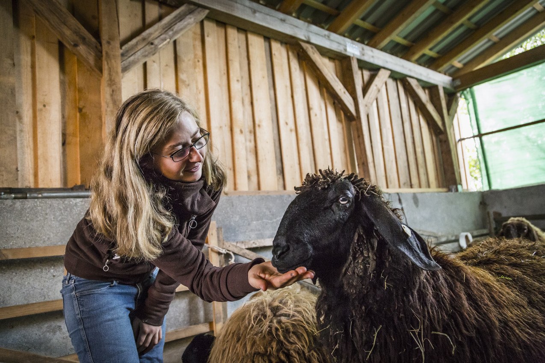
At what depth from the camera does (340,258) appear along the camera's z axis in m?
1.66

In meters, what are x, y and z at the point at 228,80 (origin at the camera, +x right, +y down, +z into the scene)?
(-0.64, -1.49, 5.02)

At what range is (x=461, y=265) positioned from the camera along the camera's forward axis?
69.8 inches

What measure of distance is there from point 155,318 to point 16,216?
173 cm

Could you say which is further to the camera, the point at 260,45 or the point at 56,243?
the point at 260,45

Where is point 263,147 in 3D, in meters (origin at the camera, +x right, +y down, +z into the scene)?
(-0.13, -0.51, 5.20)

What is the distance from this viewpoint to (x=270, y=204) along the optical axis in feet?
14.8

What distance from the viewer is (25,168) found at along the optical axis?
338cm

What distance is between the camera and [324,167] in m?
6.08

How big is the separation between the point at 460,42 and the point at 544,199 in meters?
3.92

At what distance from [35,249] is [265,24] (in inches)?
167

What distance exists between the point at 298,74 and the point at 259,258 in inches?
190

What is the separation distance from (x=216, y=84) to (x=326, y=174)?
11.7 feet

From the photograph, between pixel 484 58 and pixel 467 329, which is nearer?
pixel 467 329

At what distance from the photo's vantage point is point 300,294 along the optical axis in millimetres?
2600

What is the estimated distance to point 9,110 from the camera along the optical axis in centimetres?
332

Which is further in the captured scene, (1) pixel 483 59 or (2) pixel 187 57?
(1) pixel 483 59

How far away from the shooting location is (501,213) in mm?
7820

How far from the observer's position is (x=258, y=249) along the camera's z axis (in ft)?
14.3

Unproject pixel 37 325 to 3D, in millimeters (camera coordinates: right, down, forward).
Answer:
(-1953, 1192, 2840)

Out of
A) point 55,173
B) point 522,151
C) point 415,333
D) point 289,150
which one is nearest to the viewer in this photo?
point 415,333

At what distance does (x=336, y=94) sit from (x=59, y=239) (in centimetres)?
491

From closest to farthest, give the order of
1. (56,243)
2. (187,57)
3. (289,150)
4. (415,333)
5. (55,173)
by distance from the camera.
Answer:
(415,333) < (56,243) < (55,173) < (187,57) < (289,150)
